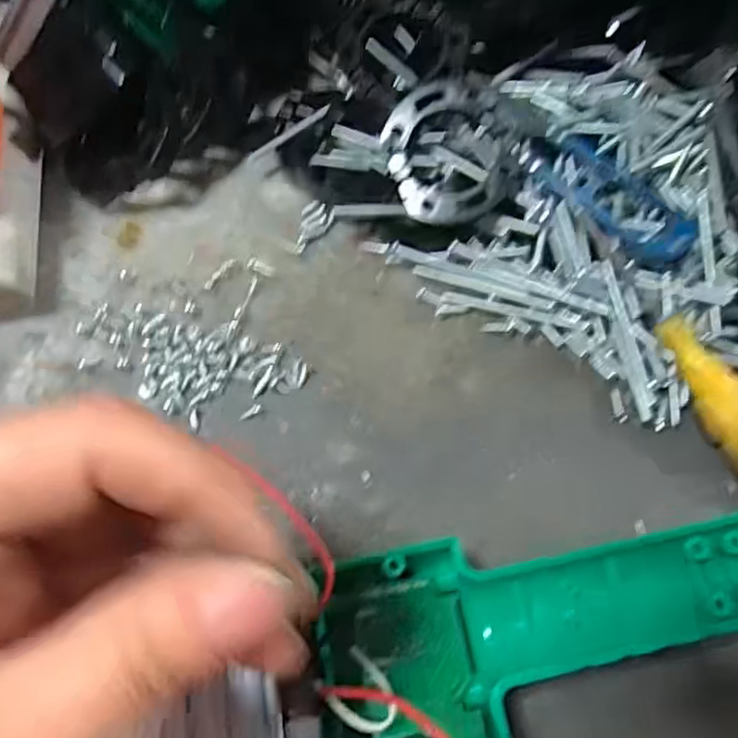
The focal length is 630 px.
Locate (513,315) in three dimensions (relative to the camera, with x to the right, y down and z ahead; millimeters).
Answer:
(61, -23, 267)

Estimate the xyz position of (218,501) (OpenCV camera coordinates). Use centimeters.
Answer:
(-2.7, 2.4, 11.4)

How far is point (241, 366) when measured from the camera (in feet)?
0.839

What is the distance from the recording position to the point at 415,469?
0.804 ft

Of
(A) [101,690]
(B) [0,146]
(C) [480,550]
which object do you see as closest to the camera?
(A) [101,690]

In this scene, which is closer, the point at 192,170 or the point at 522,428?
the point at 522,428

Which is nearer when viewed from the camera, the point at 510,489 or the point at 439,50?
the point at 510,489

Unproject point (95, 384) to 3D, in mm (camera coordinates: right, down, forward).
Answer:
(-110, 6, 253)

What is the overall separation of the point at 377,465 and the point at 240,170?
0.156 metres

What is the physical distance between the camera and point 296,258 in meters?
0.280

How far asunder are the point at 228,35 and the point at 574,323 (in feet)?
0.681

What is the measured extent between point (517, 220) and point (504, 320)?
4.4cm

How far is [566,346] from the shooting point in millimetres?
265

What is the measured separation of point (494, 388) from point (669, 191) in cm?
11.6

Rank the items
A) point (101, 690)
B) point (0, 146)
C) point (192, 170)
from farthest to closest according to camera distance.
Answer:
point (192, 170) → point (0, 146) → point (101, 690)

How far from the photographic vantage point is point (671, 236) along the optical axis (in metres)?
0.252

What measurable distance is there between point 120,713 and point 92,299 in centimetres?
20.0

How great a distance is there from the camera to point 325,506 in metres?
0.237

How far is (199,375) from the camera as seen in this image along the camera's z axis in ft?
0.827

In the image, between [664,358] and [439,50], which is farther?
[439,50]

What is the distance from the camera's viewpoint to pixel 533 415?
0.255m

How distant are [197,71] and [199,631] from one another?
0.882 ft

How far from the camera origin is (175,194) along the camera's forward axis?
0.292 meters
